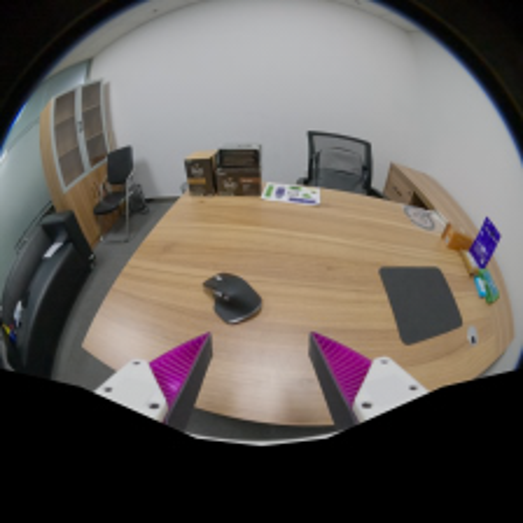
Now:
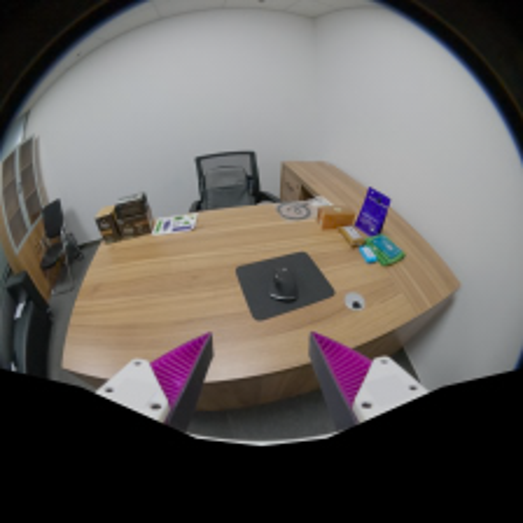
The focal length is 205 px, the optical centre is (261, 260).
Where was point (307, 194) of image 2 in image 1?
[419, 204]
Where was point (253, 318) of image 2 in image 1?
[400, 340]
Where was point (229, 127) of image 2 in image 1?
[339, 112]
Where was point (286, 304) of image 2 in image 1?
[429, 328]
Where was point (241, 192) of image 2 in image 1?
[356, 181]
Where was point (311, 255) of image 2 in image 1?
[444, 274]
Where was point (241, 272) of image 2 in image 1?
[385, 275]
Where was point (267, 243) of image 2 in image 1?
[404, 247]
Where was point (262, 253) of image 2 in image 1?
[402, 257]
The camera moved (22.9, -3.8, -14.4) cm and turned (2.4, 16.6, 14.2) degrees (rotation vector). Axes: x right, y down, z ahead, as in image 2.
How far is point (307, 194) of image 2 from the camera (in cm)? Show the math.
Match in image 1: (419, 204)
Lens distortion: too large to triangulate
Estimated depth ~ 135.2 cm
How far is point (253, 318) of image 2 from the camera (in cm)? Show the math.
Match in image 1: (400, 340)
Lens distortion: too large to triangulate
Estimated depth ~ 51.7 cm
